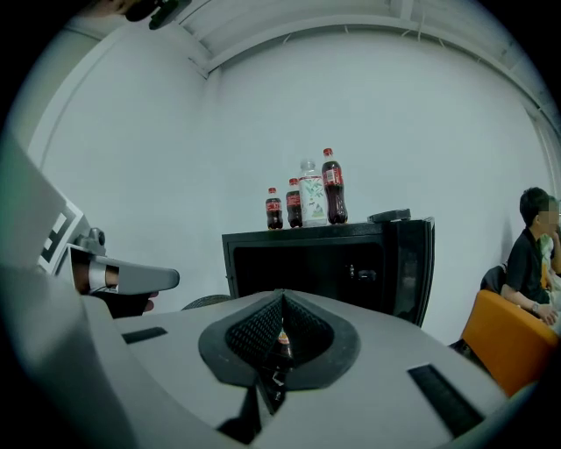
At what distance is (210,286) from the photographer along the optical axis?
84.9 cm

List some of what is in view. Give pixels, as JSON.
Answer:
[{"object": "clear bottle", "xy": [310, 195]}, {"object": "orange seat", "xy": [509, 343]}, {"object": "seated person", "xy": [531, 254]}]

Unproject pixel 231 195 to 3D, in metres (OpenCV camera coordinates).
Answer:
(-0.318, -0.183, 0.796)

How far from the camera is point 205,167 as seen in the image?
2.803ft

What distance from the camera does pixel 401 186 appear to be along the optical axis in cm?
48.7

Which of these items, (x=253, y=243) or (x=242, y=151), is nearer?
(x=253, y=243)

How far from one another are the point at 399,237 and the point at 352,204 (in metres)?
0.47

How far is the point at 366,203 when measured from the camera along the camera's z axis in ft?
1.80

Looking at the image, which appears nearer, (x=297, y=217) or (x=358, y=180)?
(x=297, y=217)

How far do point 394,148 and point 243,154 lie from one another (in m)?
0.85

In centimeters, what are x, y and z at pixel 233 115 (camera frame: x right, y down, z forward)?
(-36.4, -81.8, 79.1)

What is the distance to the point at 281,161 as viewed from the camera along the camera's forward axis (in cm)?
68.1

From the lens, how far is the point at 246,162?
0.76m

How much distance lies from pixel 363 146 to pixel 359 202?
0.941 ft

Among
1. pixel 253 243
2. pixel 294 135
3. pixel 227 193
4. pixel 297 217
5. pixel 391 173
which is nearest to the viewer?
pixel 253 243

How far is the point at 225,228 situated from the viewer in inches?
32.29

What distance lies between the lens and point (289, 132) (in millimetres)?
660

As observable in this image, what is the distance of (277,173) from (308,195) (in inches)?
17.22
